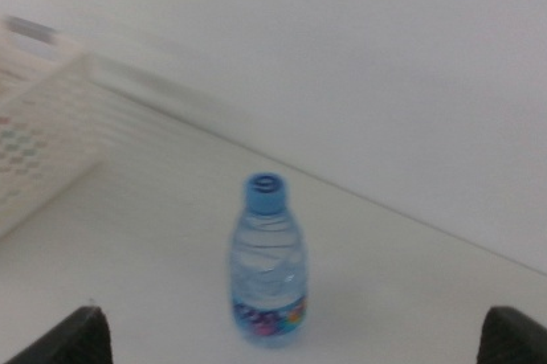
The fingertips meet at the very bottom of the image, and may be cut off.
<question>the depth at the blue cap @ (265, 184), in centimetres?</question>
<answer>around 41.7 cm</answer>
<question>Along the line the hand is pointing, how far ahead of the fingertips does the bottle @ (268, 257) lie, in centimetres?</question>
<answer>around 30.0 cm</answer>
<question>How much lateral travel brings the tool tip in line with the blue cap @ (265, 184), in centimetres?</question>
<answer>left: 0.5 cm</answer>
